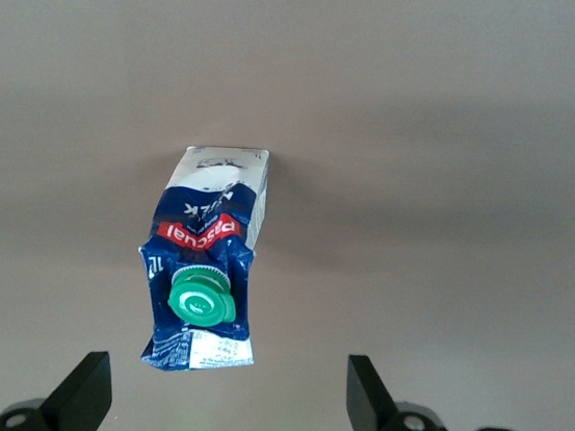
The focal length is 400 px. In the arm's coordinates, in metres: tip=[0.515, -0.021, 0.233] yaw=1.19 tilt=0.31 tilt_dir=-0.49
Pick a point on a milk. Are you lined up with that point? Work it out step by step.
Milk: at (203, 280)
Where the gripper would land: (240, 293)
Offset right in the picture ≈ -0.018 m
Offset up in the picture ≈ 0.012 m
Picture right, in the arm's axes = (cos(yaw), sin(yaw)) = (cos(1.19), sin(1.19)) = (0.372, 0.928)
Picture up, in the arm's axes = (-sin(yaw), cos(yaw)) = (-0.928, 0.372)
Move = offset right × picture right + offset up × picture up = -0.018 × (0.372, 0.928) + 0.012 × (-0.928, 0.372) = (-0.018, -0.012) m
New position = tip + move = (0.515, -0.021) + (-0.018, -0.012) = (0.497, -0.033) m
Distance to move = √((-0.018)² + (-0.012)²) = 0.022 m
Lined up (within 0.02 m)? 0.022 ≥ 0.02, so no
